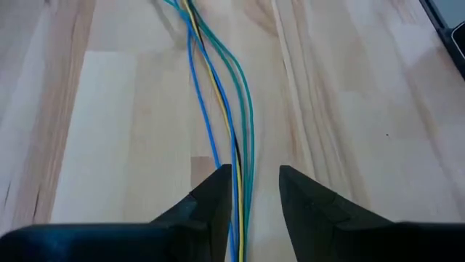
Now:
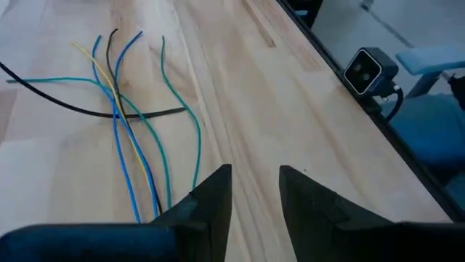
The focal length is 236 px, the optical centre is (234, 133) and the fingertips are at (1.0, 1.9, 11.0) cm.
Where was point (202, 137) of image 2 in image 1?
[280, 80]
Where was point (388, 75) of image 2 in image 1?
out of view
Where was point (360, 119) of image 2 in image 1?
[457, 89]
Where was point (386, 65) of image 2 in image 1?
out of view
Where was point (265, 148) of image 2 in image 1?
[347, 103]
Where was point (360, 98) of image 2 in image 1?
[464, 64]
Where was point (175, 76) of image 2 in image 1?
[255, 6]
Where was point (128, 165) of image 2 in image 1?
[206, 99]
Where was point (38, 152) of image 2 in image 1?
[119, 68]
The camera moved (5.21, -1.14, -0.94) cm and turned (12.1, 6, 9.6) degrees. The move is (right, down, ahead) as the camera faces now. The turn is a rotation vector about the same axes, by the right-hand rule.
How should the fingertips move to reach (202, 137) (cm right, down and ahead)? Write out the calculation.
In image 1: (280, 80)
Lens distortion: small
Without the rotation = (280, 80) rotated by (-12.1, -6, -9.6) degrees = (249, 126)
Disparity in x = 249 - 202 = 47 px
Pixels from centre = 249 - 234 = 15 px
Depth = (focal length * move right - pixels from centre * move ahead) / disparity = (236 * 5.21 - 15 * (-0.94)) / 47 = (1229.56 - (-14.1)) / 47 = 1243.66 / 47 = 26.5 cm
Right of the camera = (x - centre x) * depth / focal length = (202 - 234) * 26.5 / 236 = -3.6 cm
Down from the camera = (y - centre y) * depth / focal length = (137 - 133) * 26.5 / 236 = 0.4 cm
From the fingertips = (right, down, depth) - fingertips = (-3.6, 0.4, 26.5) - (1.0, 1.9, 11.0) = (-4.6, -1.5, 15.5) cm
If I closed now, would that point be between the fingertips? no
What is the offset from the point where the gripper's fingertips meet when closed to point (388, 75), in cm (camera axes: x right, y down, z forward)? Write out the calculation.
In image 1: out of view, so can't triangulate
Depth by eye ~ 28.5 cm
Right of the camera ~ 18.8 cm
Down from the camera ~ -7.1 cm
From the fingertips = (right, down, depth) - fingertips = (18.8, -7.1, 28.5) - (1.0, 1.9, 11.0) = (17.8, -9.0, 17.5) cm
If I closed now, would that point be between the fingertips? no
